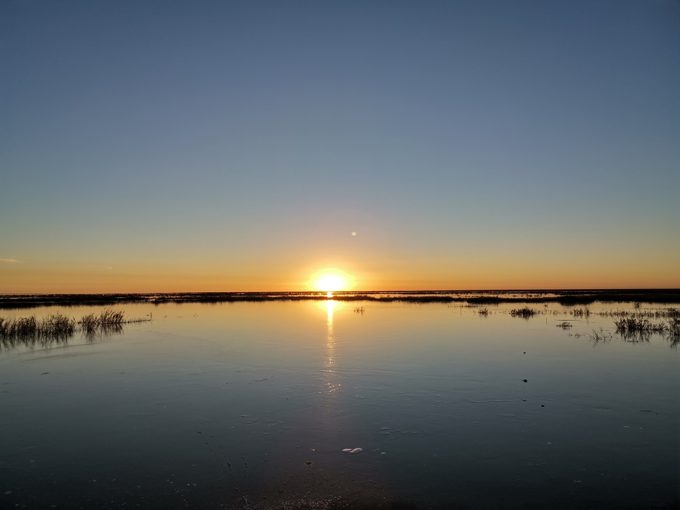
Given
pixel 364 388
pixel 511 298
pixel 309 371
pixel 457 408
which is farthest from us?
pixel 511 298

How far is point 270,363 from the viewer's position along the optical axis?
1744 centimetres

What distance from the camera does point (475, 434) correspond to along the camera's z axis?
936 cm

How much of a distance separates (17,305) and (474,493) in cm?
7080

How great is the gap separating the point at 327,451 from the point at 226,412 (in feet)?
12.2

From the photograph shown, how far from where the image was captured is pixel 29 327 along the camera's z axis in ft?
91.4

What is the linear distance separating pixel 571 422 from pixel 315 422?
6041 mm

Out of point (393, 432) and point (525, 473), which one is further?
point (393, 432)

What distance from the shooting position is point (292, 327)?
3048 centimetres

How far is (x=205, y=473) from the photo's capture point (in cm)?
760

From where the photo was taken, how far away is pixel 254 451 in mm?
8531

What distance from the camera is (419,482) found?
7.15 meters

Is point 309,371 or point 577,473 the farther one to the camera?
point 309,371

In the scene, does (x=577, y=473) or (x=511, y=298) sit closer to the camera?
(x=577, y=473)

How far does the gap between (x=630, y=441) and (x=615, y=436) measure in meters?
0.33

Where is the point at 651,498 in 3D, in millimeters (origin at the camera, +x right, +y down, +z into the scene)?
(4841, 3780, 6676)

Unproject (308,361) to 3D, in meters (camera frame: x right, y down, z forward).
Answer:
(-1.30, 4.39, 17.69)

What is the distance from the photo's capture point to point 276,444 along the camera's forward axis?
350 inches

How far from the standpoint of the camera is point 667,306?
151 feet

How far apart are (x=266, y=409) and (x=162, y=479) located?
4022mm

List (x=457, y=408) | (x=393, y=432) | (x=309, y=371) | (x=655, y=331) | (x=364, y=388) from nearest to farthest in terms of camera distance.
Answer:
1. (x=393, y=432)
2. (x=457, y=408)
3. (x=364, y=388)
4. (x=309, y=371)
5. (x=655, y=331)

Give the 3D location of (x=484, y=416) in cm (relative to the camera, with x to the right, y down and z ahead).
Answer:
(355, 397, 1056)

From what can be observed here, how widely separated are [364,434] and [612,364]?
492 inches
